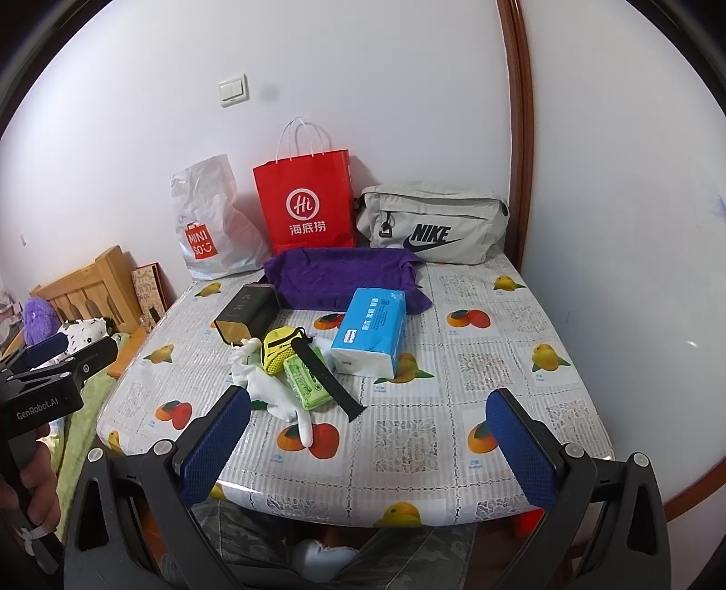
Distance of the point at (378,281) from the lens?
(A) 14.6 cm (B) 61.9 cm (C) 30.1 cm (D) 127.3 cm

B

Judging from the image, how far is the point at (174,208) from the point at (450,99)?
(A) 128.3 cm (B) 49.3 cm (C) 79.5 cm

C

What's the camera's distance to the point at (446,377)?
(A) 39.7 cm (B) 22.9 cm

A

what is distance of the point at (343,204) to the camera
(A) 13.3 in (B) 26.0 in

B

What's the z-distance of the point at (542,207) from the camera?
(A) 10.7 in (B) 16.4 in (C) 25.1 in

C

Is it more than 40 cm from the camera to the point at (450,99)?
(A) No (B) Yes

B

